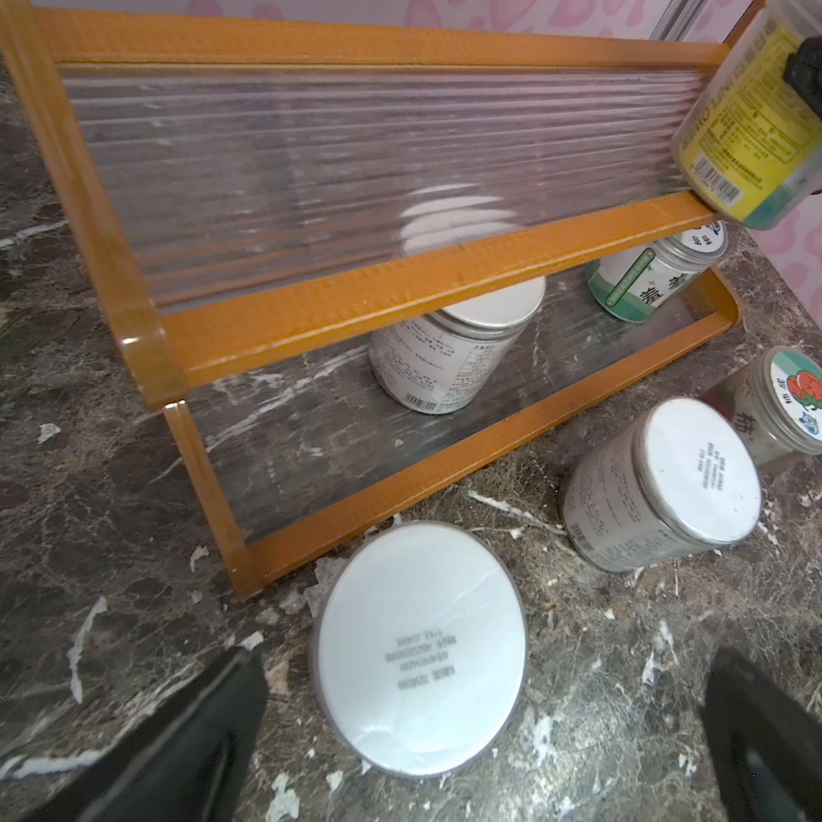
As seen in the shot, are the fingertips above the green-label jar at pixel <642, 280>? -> no
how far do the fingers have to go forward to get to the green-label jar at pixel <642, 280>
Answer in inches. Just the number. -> 13.1
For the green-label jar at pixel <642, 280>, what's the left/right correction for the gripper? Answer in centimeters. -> 13.9 right
